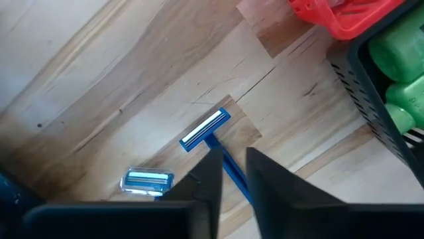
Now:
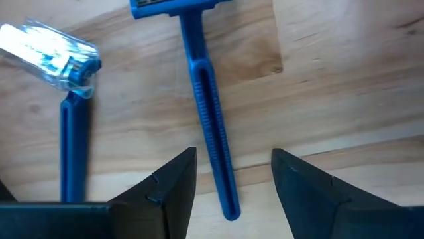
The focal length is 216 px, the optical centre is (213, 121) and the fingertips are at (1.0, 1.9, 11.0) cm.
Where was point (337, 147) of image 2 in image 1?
[311, 159]
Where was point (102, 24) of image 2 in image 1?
[162, 152]
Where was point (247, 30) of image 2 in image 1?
[235, 125]
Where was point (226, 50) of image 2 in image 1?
[230, 138]
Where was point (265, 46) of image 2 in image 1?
[247, 128]
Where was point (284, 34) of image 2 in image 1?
[254, 119]
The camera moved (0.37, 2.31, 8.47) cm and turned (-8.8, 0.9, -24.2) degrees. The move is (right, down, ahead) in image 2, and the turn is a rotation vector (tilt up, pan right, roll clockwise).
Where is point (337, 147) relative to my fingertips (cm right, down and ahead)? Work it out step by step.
Same point in image 1: (311, 159)
Lens distortion: small
Without the rotation = (311, 159) rotated by (8.8, -0.9, 24.2) degrees = (288, 161)
Shift in x = 288 - 337 = -49 px
Pixels from centre = 288 - 213 = 75 px
Depth = (focal length × move right - pixels from centre × move ahead) / shift = (216 × 0.37 - 75 × 8.47) / (-49) = (79.92 - 635.25) / (-49) = -555.33 / (-49) = 11.3 cm
Right of the camera = (x - centre x) × depth / focal length = (337 - 213) × 11.3 / 216 = 6.5 cm
Down from the camera = (y - centre y) × depth / focal length = (147 - 121) × 11.3 / 216 = 1.4 cm
Offset = (right, down, depth) - fingertips = (6.5, 1.4, 11.3) - (1.0, 1.9, 11.0) = (5.5, -0.5, 0.3) cm
Between the fingers? no
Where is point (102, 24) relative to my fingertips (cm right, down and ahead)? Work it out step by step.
Same point in image 1: (162, 152)
Lens distortion: small
Without the rotation = (162, 152) rotated by (8.8, -0.9, 24.2) degrees = (157, 95)
Shift in y = 95 - 24 = 71 px
Pixels from centre = 95 - 121 = -26 px
Depth = (focal length × move down - pixels from centre × move ahead) / shift = (216 × 2.31 - (-26) × 8.47) / 71 = (498.96 - (-220.22)) / 71 = 719.18 / 71 = 10.1 cm
Right of the camera = (x - centre x) × depth / focal length = (102 - 213) × 10.1 / 216 = -5.2 cm
Down from the camera = (y - centre y) × depth / focal length = (24 - 121) × 10.1 / 216 = -4.5 cm
Offset = (right, down, depth) - fingertips = (-5.2, -4.5, 10.1) - (1.0, 1.9, 11.0) = (-6.2, -6.4, -0.9) cm
Between the fingers? no
